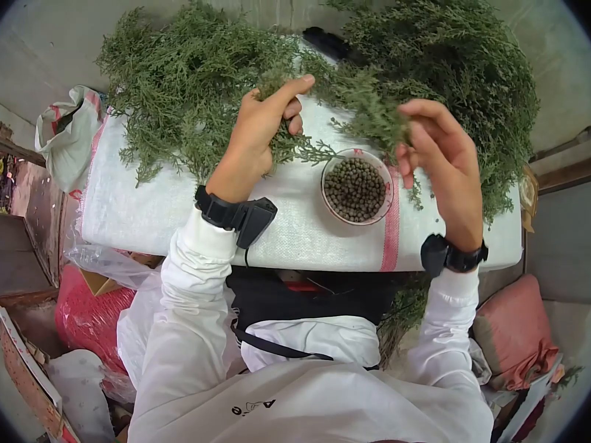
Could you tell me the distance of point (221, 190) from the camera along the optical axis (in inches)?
9.92

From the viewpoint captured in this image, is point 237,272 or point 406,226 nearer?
point 406,226

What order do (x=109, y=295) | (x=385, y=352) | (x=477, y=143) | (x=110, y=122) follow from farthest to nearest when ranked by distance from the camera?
(x=385, y=352), (x=109, y=295), (x=110, y=122), (x=477, y=143)

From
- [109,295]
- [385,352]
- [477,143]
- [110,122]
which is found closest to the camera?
[477,143]

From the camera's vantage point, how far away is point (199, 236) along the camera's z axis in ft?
0.87

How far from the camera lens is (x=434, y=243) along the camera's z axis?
0.764 feet

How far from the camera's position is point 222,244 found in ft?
0.91

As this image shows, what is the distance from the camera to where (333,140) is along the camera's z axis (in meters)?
0.38

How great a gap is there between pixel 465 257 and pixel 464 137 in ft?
0.47

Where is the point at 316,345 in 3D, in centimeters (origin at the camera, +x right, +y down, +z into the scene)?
(4.7, 26.1, 42.9)

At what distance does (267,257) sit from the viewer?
347 mm

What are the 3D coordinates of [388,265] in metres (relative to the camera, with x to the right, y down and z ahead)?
(0.162, 0.077, 0.365)

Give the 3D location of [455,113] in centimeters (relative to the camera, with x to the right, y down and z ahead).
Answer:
(27.7, -18.3, 28.7)

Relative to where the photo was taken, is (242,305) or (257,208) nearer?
(257,208)

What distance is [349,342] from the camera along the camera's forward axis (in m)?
0.44

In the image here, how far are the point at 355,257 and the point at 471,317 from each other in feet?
0.81

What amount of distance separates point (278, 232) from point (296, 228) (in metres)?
0.03

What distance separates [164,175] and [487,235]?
0.69 meters

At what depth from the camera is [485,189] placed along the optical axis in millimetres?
347

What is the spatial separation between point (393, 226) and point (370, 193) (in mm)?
83

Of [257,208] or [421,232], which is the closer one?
[257,208]

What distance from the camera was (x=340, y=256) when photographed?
0.36 m

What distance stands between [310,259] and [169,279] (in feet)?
0.70
